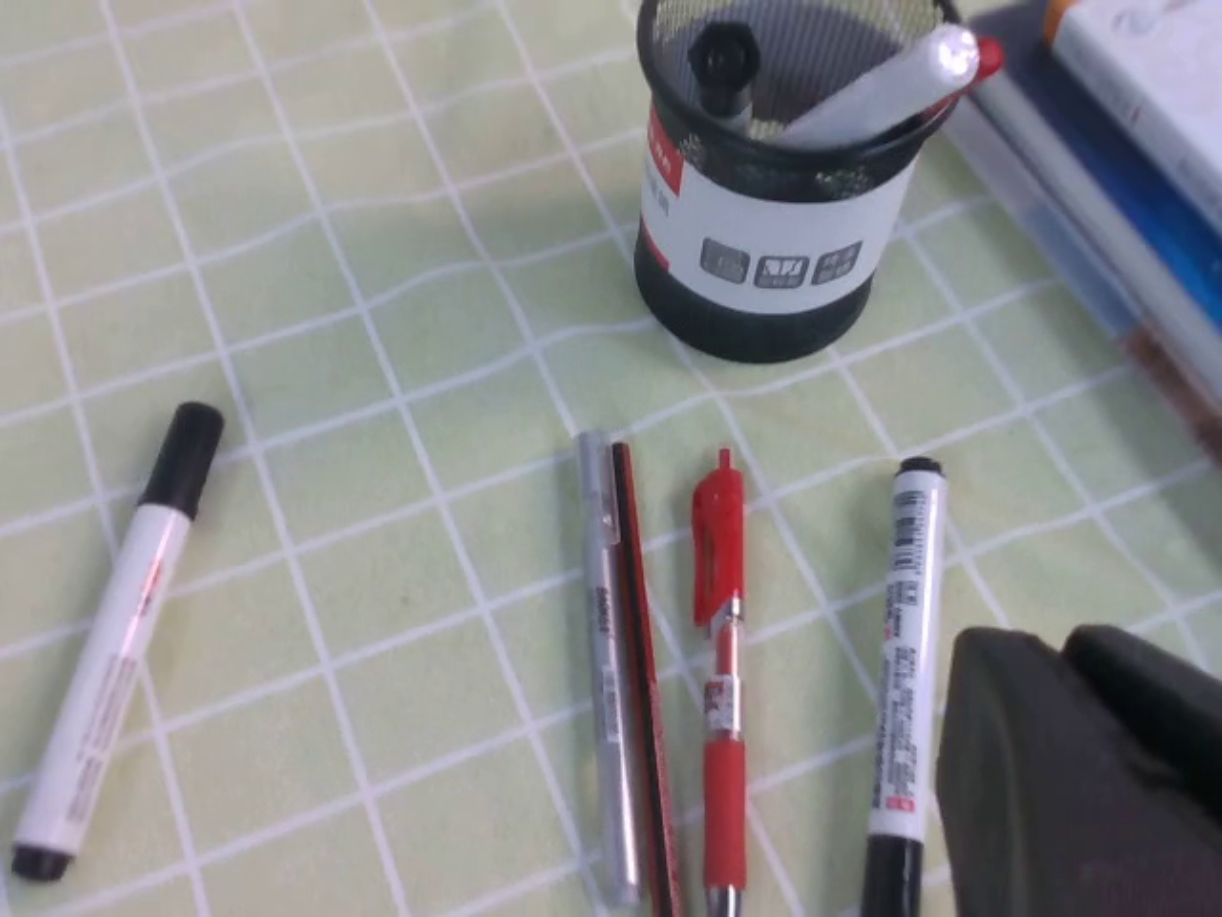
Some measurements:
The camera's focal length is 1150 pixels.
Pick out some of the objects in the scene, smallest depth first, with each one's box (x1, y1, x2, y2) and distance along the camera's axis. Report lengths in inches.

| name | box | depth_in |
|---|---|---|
| white and black marker | [773, 25, 981, 151] | 10.3 |
| red pen | [924, 36, 1004, 118] | 10.6 |
| white and black marker | [687, 23, 760, 134] | 11.2 |
| white and black marker | [11, 403, 223, 883] | 11.9 |
| white and black marker | [859, 457, 947, 917] | 12.0 |
| black mesh pen holder | [634, 0, 959, 363] | 13.3 |
| red pen | [691, 449, 747, 917] | 13.8 |
| silver pen | [577, 432, 642, 907] | 14.0 |
| book | [1043, 0, 1222, 233] | 14.6 |

